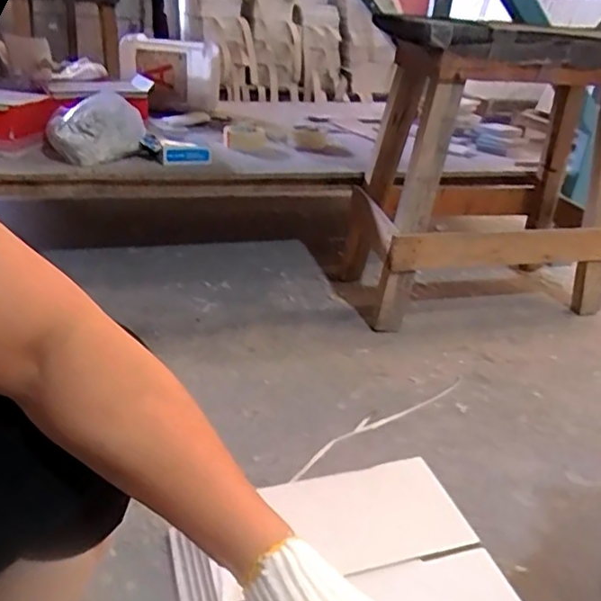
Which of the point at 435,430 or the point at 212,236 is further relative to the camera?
the point at 212,236

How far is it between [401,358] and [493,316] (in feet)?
1.268

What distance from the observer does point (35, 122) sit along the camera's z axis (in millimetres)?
1427

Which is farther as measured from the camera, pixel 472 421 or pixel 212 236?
pixel 212 236

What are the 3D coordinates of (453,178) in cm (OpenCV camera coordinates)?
(42.0, -33.4, 162.8)

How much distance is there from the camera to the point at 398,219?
4.311 feet

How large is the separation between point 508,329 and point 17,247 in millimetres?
1275

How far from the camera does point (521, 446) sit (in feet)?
3.379

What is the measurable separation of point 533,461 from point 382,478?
313 mm

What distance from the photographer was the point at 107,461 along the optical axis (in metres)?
0.355

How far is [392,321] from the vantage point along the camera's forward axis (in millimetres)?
1323

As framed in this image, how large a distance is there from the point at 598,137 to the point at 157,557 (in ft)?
5.243

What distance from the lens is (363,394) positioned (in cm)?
113.0

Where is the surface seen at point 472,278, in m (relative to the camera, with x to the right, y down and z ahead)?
(0.492, -0.063, 1.698)

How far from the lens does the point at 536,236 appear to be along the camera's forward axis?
1.348 meters

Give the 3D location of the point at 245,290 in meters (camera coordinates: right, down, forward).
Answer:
(-0.140, -0.026, 1.502)

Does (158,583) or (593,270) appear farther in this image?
(593,270)

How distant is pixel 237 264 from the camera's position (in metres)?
1.654

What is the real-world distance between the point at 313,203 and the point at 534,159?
2.158 feet

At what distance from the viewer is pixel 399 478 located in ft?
2.756

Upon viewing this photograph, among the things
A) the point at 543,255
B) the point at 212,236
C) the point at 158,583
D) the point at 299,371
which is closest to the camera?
the point at 158,583

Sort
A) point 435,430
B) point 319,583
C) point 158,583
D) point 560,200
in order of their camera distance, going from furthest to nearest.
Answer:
point 560,200 > point 435,430 > point 158,583 > point 319,583

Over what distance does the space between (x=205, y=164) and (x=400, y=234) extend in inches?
20.19
